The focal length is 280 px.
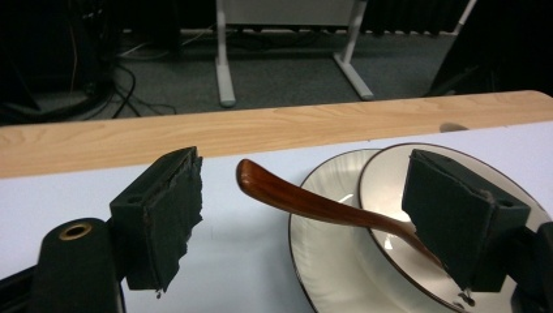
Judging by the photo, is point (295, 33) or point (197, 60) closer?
point (197, 60)

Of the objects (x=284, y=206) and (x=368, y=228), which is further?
(x=368, y=228)

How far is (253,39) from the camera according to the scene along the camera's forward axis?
1931mm

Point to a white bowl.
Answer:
[391,235]

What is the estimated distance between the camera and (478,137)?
337 mm

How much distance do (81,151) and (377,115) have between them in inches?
13.95

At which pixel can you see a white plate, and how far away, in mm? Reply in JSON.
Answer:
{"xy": [326, 260], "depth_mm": 199}

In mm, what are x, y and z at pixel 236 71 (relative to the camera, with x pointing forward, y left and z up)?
(1616, 228, 490)

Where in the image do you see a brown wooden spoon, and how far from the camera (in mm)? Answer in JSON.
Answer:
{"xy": [313, 201], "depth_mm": 127}

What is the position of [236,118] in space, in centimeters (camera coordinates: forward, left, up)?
(35.1, 4.9, 4.8)

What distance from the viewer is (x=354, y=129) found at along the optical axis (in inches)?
14.08

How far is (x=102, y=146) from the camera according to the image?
0.295 meters

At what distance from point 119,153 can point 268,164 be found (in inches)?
6.12

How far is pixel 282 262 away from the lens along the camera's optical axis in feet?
0.675

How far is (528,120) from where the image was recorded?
1.347ft

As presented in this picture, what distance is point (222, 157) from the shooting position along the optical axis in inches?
10.77

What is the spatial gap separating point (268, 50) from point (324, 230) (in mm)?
1792

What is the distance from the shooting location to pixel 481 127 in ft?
1.279

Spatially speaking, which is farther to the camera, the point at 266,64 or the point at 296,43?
the point at 296,43

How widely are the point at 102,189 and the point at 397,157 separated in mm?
234
